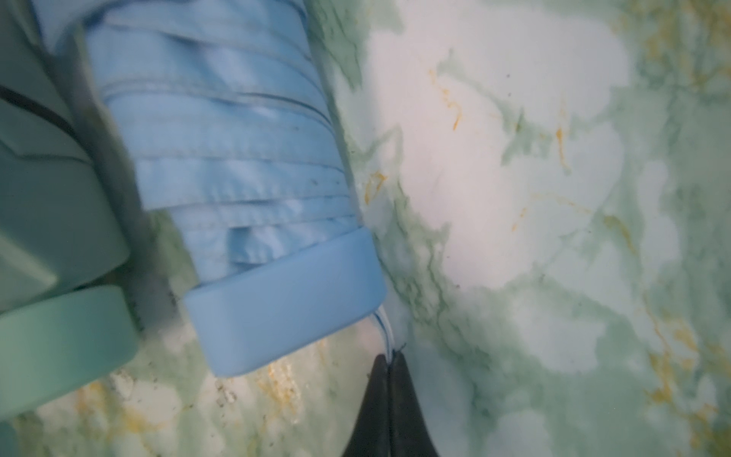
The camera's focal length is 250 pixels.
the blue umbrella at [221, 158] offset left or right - 1.5 inches to the left.
